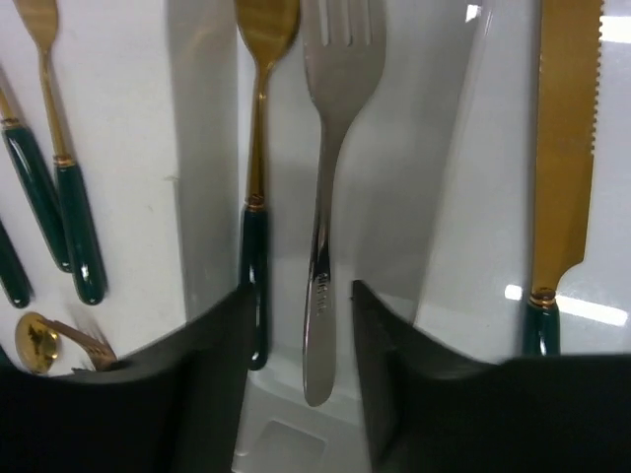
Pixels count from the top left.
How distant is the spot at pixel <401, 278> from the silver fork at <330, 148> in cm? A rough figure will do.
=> 5
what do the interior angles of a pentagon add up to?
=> 540 degrees
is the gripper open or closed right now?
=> Open
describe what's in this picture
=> A dark gripper is over a white cutlery tray holding a silver fork and gold cutlery with dark green handles, including a serrated knife on the right.
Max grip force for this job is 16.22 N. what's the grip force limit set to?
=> 16.22 N
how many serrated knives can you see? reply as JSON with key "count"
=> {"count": 1}
